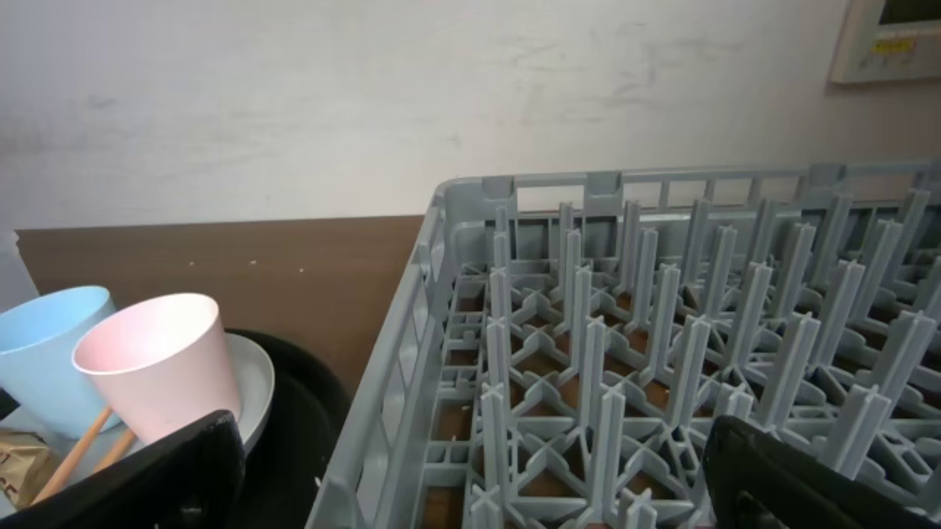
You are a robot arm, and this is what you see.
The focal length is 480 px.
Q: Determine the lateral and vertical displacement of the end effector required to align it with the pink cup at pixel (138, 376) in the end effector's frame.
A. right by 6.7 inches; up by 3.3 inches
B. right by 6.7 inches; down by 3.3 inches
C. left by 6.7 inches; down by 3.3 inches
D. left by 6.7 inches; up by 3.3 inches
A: C. left by 6.7 inches; down by 3.3 inches
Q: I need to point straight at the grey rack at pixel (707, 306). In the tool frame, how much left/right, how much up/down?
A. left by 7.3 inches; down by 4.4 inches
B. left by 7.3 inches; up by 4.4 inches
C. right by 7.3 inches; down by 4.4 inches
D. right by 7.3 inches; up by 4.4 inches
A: C. right by 7.3 inches; down by 4.4 inches
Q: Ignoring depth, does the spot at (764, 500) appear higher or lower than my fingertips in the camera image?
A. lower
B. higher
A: A. lower
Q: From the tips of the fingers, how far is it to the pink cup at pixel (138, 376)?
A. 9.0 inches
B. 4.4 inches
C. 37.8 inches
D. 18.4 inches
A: A. 9.0 inches
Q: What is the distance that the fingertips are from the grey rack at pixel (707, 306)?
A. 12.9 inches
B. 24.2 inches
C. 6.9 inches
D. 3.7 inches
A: A. 12.9 inches
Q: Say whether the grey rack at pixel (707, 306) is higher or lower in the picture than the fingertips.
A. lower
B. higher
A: B. higher
